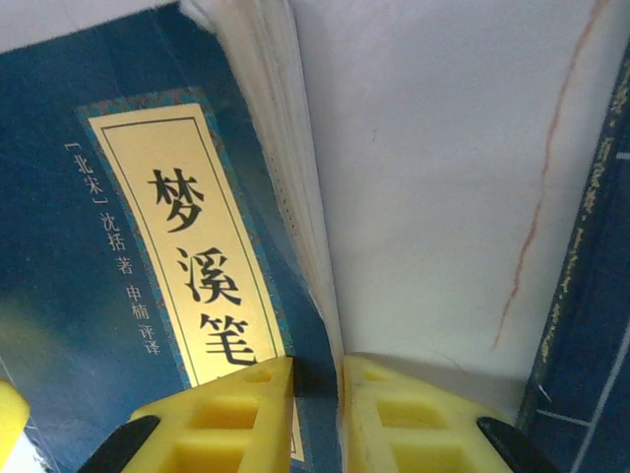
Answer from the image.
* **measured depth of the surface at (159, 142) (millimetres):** 74
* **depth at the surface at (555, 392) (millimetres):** 75
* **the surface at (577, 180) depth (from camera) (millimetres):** 64
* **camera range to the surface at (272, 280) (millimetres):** 80
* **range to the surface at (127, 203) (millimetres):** 83
